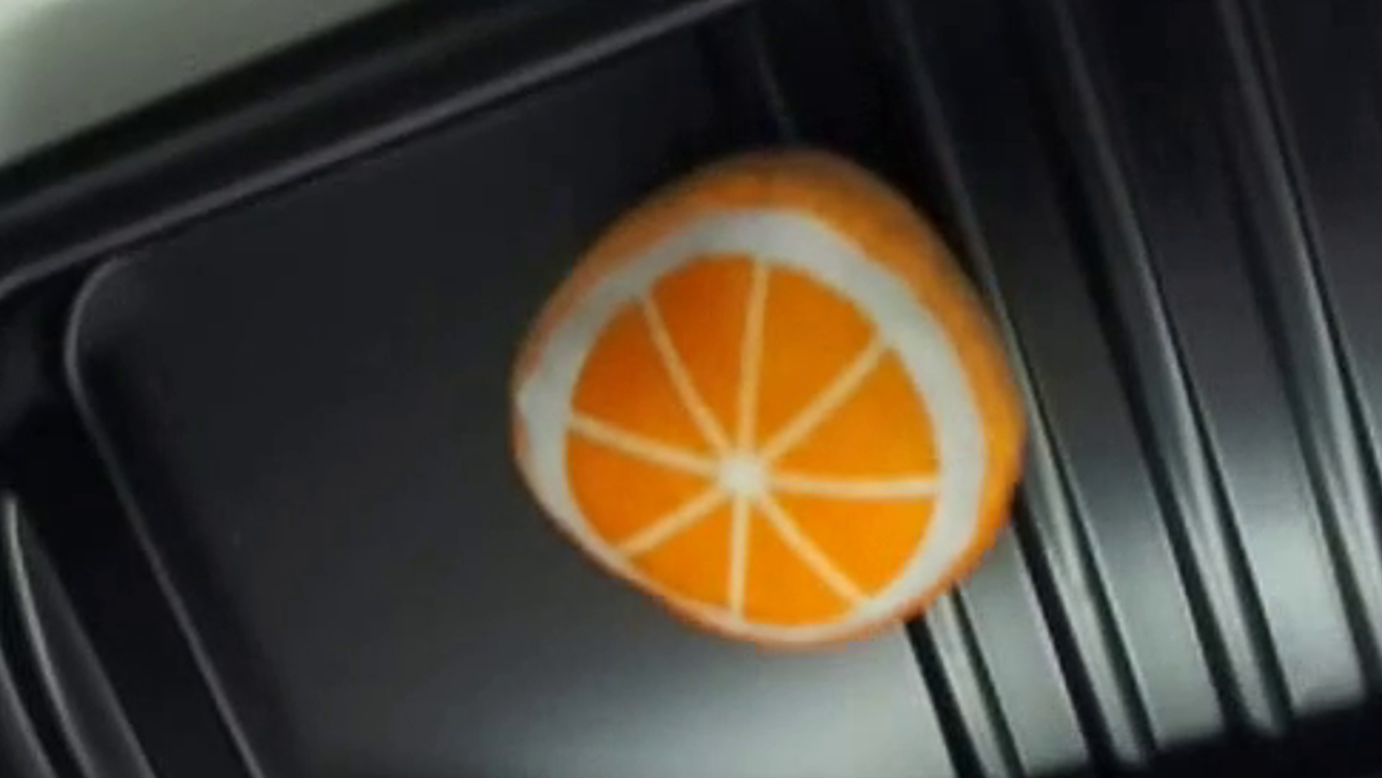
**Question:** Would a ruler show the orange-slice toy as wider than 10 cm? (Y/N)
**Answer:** N

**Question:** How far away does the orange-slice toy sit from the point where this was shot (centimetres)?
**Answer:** 22.8 cm

